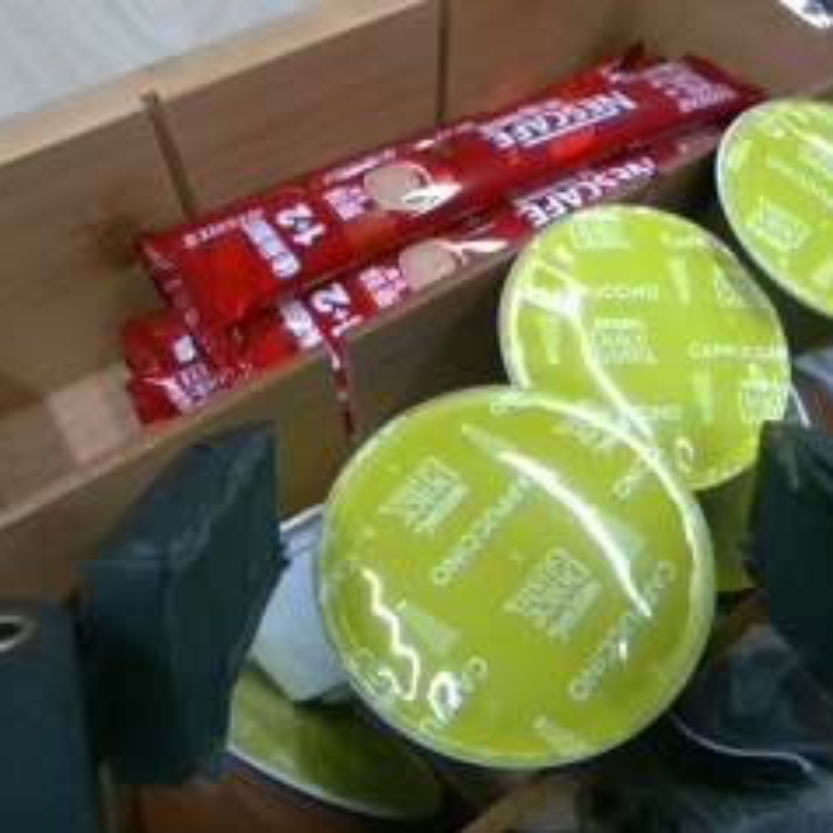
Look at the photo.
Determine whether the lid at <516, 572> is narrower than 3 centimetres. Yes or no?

No

